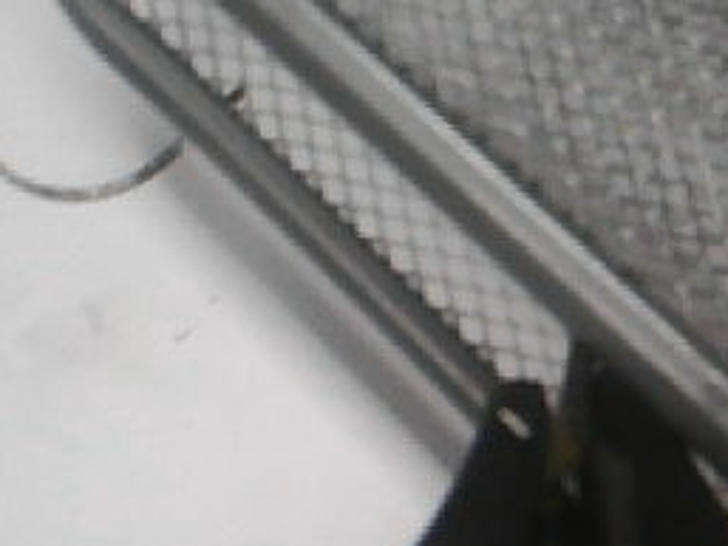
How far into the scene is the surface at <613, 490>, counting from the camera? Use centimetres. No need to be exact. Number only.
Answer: 9
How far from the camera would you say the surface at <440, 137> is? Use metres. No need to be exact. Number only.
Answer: 0.12
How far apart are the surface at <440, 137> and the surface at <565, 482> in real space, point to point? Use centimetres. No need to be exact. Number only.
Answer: 4
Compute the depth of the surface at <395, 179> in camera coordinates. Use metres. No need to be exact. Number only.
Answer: 0.20
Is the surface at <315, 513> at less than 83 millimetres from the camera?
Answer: No.
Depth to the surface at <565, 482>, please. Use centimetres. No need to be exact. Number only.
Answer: 10
